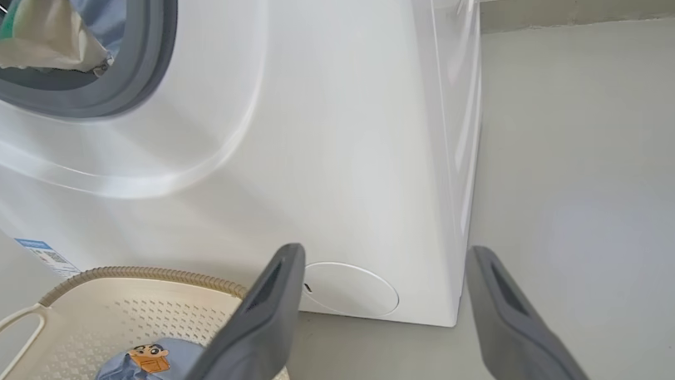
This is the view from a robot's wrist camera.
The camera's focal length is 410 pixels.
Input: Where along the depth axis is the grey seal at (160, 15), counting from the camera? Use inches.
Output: 10.3 inches
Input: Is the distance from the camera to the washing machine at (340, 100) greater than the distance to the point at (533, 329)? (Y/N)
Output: Y
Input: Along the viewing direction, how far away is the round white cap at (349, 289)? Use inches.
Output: 16.2 inches
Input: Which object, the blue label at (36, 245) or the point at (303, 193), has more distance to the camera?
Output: the blue label at (36, 245)
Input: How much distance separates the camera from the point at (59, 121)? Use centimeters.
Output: 37.6 centimeters
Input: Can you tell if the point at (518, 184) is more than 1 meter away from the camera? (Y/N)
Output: N
